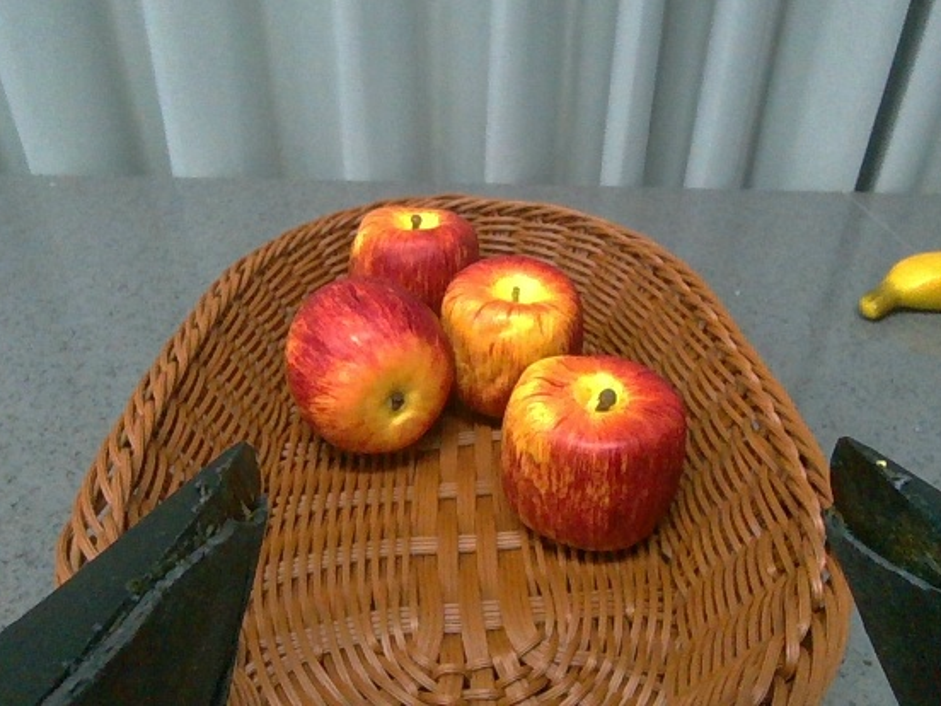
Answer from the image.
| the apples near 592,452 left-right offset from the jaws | 0.032 m to the right |
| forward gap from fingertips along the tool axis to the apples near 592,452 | 0.097 m |
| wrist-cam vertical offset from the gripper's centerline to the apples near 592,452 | 0.088 m down |
